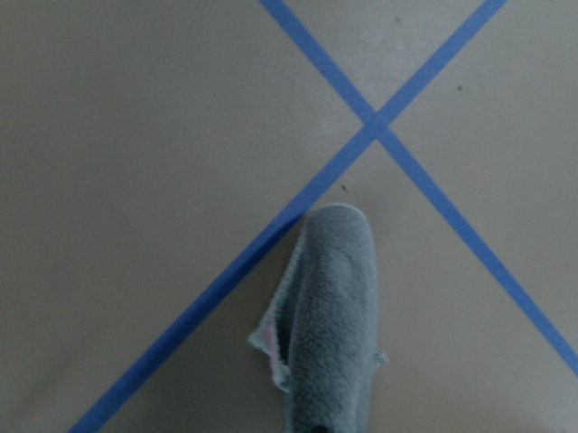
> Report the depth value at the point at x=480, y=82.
~251 mm.
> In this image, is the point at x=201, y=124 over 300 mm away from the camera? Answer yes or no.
No.
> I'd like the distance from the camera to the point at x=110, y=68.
~191 mm.
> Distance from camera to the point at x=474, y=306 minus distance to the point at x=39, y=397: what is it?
~69 mm.
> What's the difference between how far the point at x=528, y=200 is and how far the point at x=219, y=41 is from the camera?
~60 mm.
